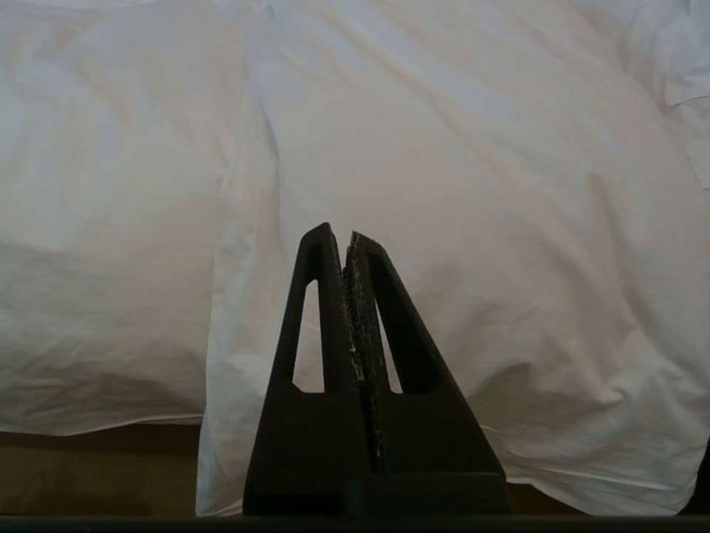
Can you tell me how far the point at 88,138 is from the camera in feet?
1.225

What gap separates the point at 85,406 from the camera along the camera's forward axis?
1.270ft

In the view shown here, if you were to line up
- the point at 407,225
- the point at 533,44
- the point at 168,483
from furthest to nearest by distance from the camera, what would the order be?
1. the point at 168,483
2. the point at 533,44
3. the point at 407,225

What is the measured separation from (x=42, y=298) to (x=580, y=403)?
40.4cm

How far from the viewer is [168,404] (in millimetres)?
390

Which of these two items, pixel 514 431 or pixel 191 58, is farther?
pixel 191 58

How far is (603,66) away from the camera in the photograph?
1.384ft

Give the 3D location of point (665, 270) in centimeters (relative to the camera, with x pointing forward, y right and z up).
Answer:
(36.1, 22.1, -0.3)

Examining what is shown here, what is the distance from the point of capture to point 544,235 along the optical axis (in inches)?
13.31

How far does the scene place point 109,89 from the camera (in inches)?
16.38

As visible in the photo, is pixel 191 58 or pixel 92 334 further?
pixel 191 58

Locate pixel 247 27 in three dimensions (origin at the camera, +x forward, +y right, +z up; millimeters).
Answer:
(540, -125, 277)

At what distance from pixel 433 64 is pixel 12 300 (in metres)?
0.377

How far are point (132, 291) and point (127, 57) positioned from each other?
0.902 feet

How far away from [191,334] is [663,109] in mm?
499

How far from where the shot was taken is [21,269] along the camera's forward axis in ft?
1.080

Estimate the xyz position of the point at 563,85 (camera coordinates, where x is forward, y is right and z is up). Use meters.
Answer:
(0.390, 0.162, 0.142)

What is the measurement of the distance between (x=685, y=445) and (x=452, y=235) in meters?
0.244

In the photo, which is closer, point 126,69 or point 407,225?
point 407,225

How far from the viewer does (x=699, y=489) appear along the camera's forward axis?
0.419 meters

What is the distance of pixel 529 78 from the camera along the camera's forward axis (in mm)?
391

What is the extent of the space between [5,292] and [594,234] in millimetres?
431

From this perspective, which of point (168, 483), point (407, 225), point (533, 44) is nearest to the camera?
point (407, 225)
